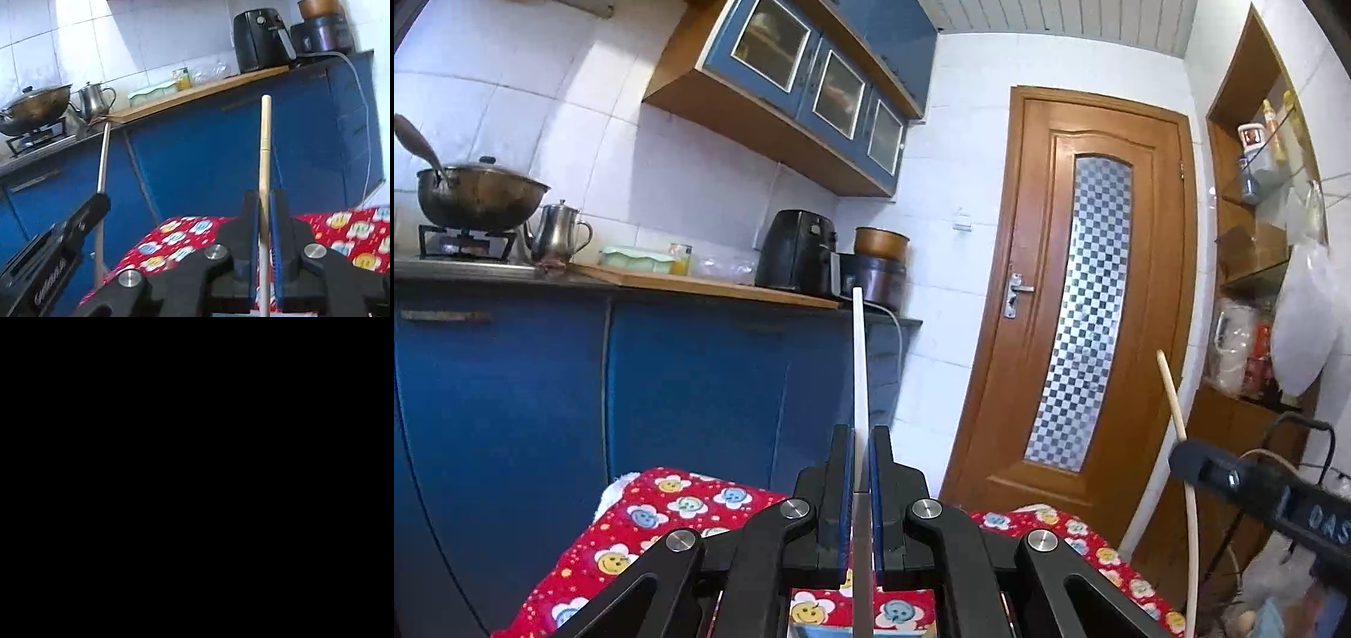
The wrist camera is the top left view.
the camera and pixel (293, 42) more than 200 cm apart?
nope
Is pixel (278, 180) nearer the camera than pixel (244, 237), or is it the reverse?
Pixel (244, 237) is closest.
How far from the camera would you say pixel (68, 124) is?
Looks like 109.9 cm.
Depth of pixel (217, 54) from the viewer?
Somewhere near 136.9 cm.
